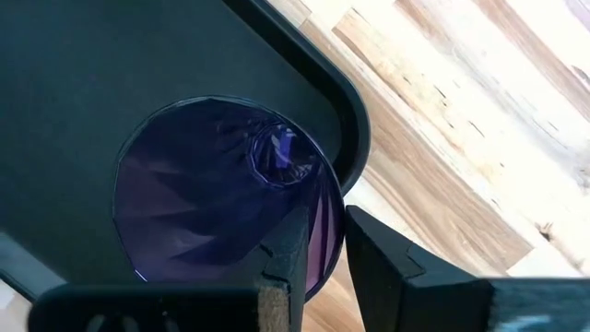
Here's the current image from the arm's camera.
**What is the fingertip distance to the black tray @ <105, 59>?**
0.264 meters

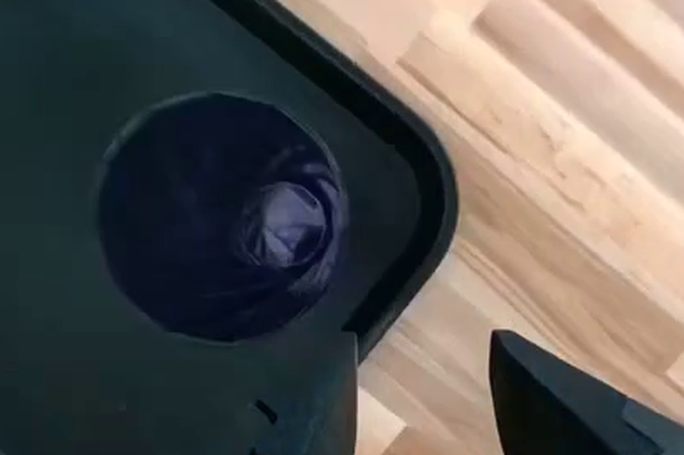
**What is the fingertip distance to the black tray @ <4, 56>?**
0.370 meters

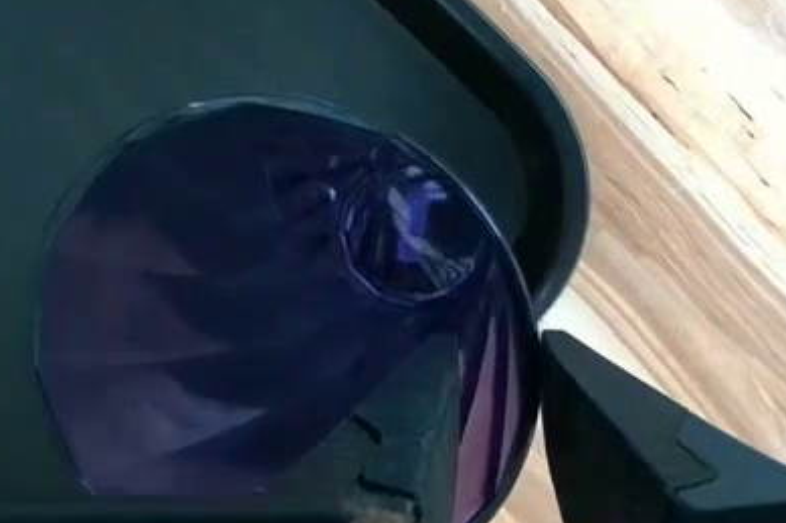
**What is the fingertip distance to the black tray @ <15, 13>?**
0.265 meters

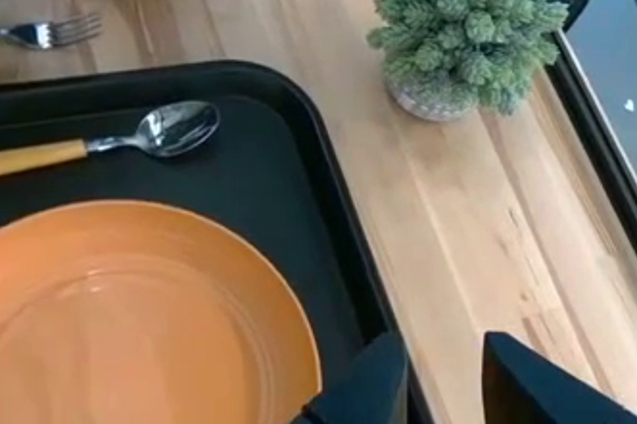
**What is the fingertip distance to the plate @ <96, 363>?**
0.355 meters

